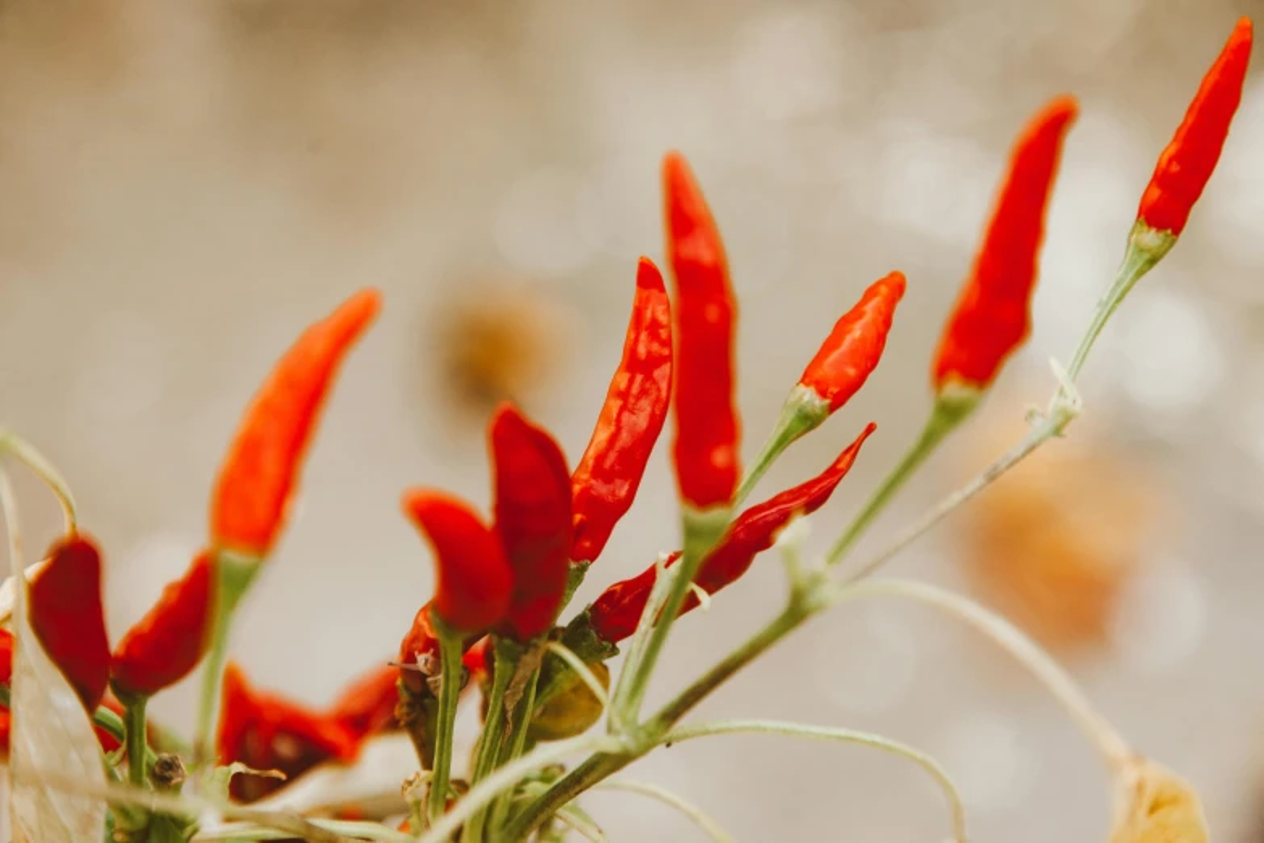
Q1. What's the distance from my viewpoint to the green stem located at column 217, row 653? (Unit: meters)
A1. 0.159m

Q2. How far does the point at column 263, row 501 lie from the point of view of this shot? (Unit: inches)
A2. 6.4in

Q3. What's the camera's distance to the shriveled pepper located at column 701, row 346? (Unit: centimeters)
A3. 17.2cm

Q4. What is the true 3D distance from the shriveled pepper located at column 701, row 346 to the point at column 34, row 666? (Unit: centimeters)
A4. 9.4cm

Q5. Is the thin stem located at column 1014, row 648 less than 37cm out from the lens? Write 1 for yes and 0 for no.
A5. 1

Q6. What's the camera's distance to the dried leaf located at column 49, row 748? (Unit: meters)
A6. 0.189m

